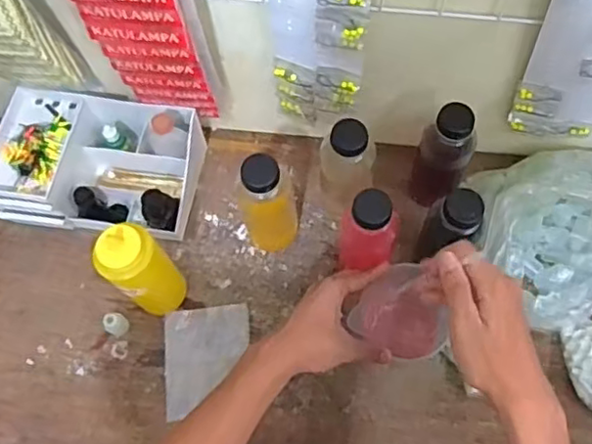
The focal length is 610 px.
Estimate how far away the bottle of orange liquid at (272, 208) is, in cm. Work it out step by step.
Edge pixels: (257, 152), (277, 251)
Actual size ~ 11.7 cm
Size in the image = sqrt((277 - 257)**2 + (251 - 152)**2) = 101 px
Depth = focal length * actual size / size in the image = 610 * 11.7 / 101 = 70.7 cm
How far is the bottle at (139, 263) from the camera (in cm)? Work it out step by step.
Edge pixels: (102, 232), (178, 308)
Actual size ~ 11.8 cm
Size in the image = sqrt((178 - 102)**2 + (308 - 232)**2) = 107 px
Depth = focal length * actual size / size in the image = 610 * 11.8 / 107 = 67.3 cm
